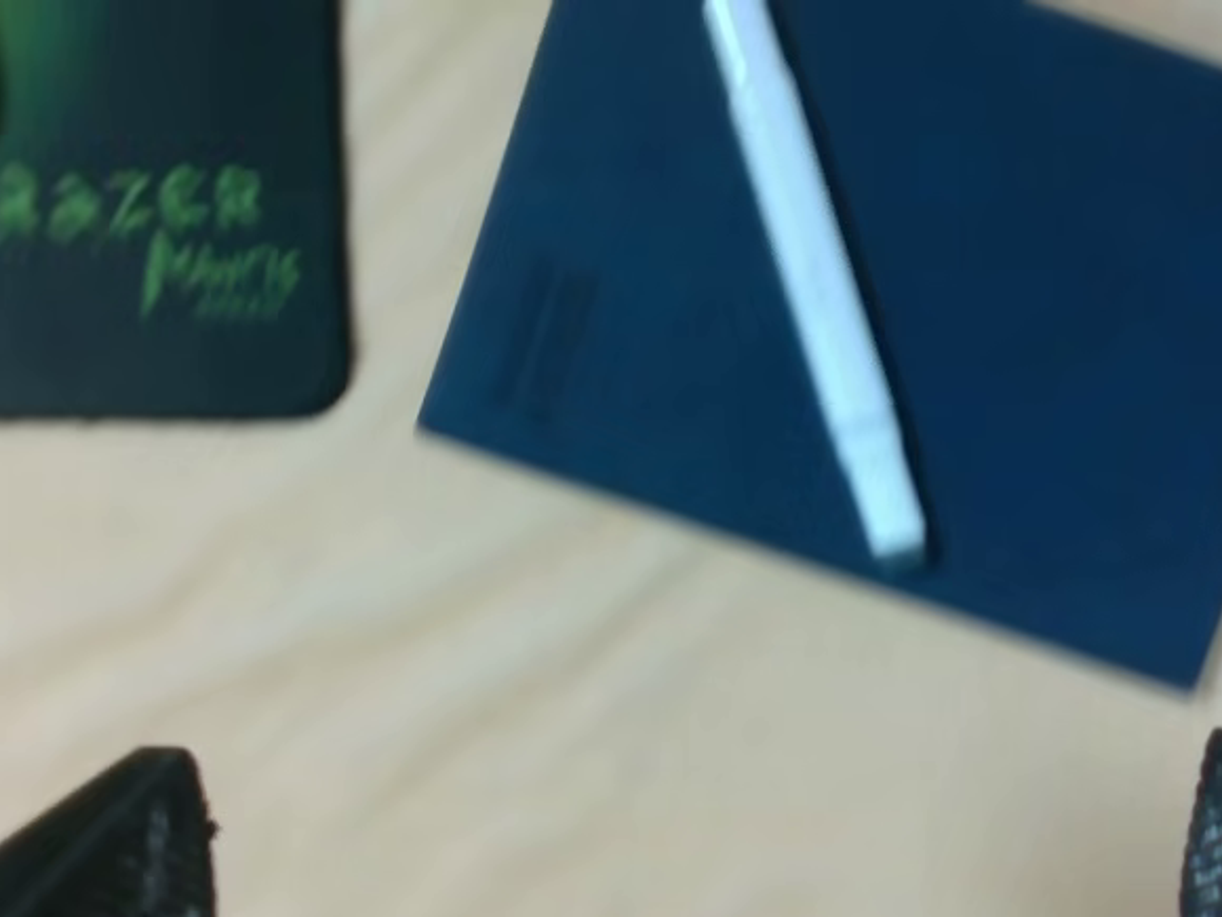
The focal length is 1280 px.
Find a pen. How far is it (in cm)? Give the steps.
Location: (782, 163)
Opposite edges: (785, 289), (849, 269)
Apparent size = √((849 − 785)² + (289 − 269)²) = 67 px
Real size ≈ 1.7 cm
Depth = focal length × real size ÷ apparent size = 1280 × 1.7 ÷ 67 = 32.5 cm
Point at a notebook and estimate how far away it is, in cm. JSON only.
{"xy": [1081, 209], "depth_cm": 33.3}
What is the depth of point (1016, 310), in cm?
33.5
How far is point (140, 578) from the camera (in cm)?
36.3
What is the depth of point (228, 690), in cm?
36.3
